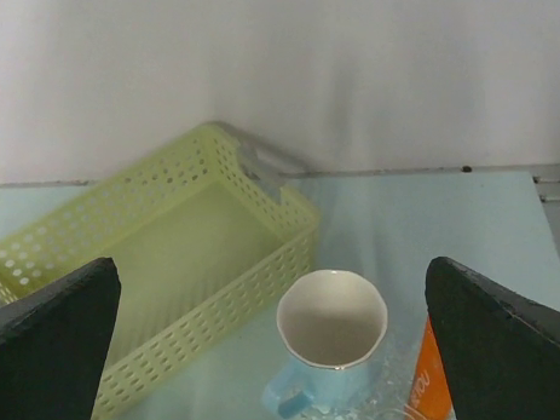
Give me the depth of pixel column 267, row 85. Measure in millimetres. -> about 575 mm
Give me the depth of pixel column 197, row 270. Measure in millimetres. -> about 566 mm
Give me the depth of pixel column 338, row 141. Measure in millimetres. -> about 625 mm
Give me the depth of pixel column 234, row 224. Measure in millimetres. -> about 605 mm
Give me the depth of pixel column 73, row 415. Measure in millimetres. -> about 115 mm
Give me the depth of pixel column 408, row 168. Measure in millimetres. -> about 650 mm
